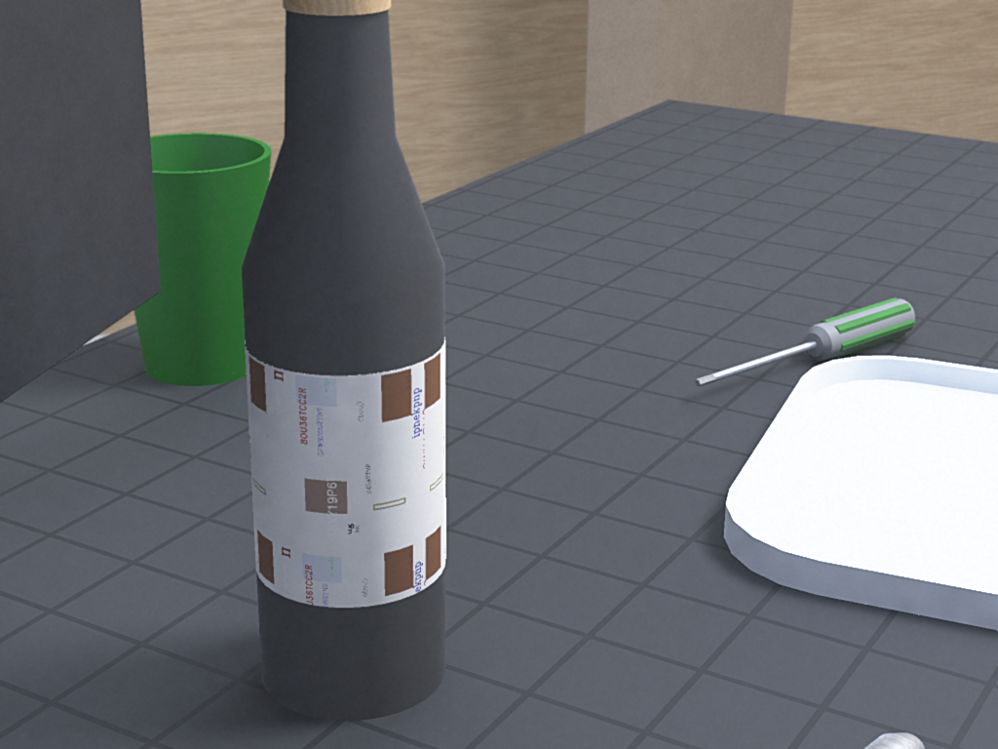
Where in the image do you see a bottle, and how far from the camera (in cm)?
(346, 386), 47.2 cm

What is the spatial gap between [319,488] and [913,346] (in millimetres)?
430

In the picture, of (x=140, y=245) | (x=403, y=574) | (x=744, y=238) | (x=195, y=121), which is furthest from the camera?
(x=195, y=121)

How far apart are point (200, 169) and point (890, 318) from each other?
345mm

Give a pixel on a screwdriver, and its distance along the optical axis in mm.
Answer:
(839, 335), 798 mm

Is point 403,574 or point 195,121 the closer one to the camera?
point 403,574

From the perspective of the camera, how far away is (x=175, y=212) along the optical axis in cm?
72.7

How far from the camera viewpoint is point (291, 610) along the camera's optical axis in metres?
0.505

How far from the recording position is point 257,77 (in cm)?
302.2

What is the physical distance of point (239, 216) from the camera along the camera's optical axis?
2.426 ft

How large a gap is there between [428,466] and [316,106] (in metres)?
0.113

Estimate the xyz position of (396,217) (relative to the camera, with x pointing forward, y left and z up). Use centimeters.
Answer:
(46.9, 2.9, 4.4)

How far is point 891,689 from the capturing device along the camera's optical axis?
1.750 ft

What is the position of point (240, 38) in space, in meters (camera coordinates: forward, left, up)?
(2.982, 0.466, 0.604)

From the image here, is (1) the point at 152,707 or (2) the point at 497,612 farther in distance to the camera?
(2) the point at 497,612

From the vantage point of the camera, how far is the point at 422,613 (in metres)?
0.513

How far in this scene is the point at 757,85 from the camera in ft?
9.782

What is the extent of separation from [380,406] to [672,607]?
15.9 cm

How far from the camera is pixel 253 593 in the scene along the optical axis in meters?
0.587
